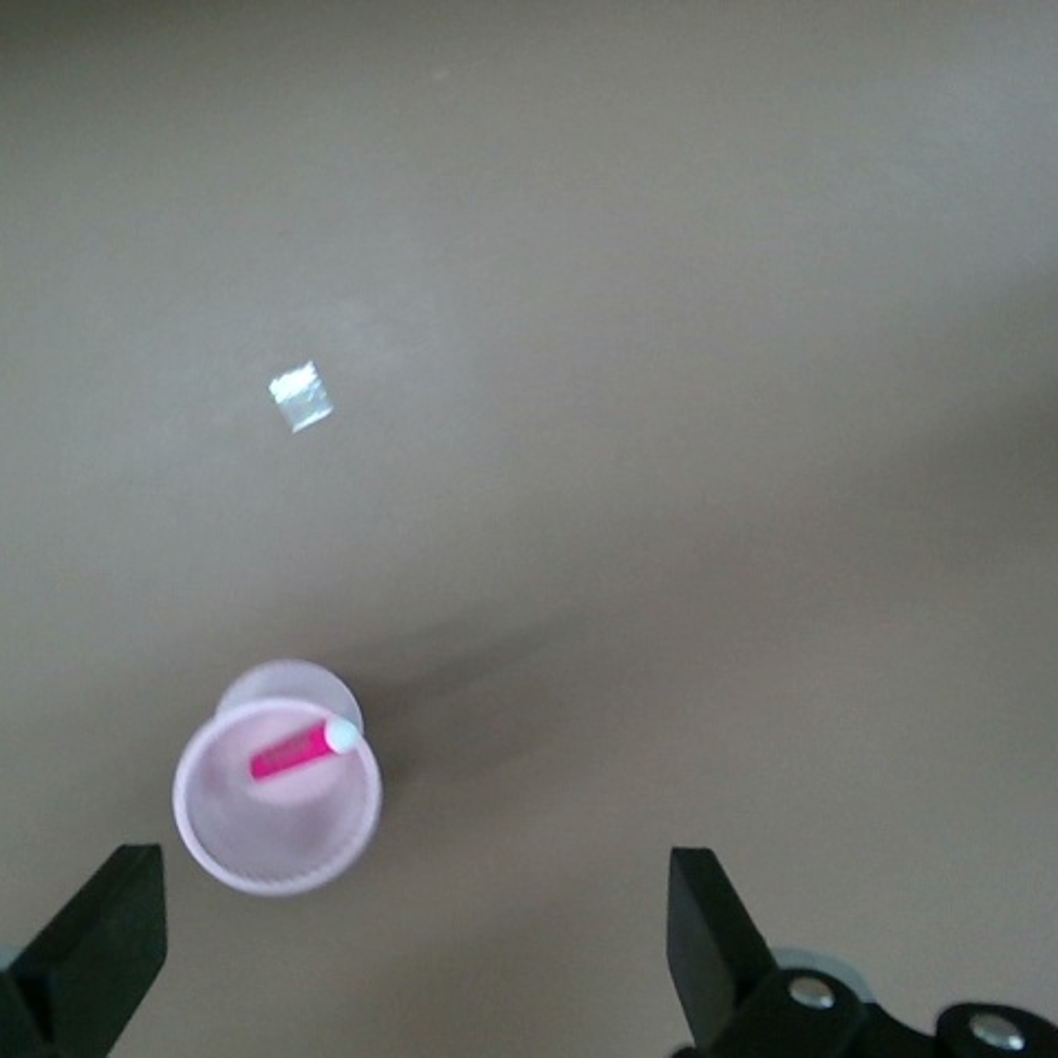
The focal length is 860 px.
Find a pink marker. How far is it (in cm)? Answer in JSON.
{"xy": [331, 737], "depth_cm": 38.6}
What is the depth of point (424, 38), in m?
0.453
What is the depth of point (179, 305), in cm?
44.6
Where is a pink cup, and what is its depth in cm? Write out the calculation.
Location: (278, 836)
Endpoints: (206, 724), (365, 845)
Size in pixels = sqrt((365 - 206)**2 + (845 - 724)**2) = 200 px
Physical size ~ 9.6 cm
Distance from the camera = focal length * physical size / size in pixels = 860 * 9.6 / 200 = 41.3 cm
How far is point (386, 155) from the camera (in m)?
0.456
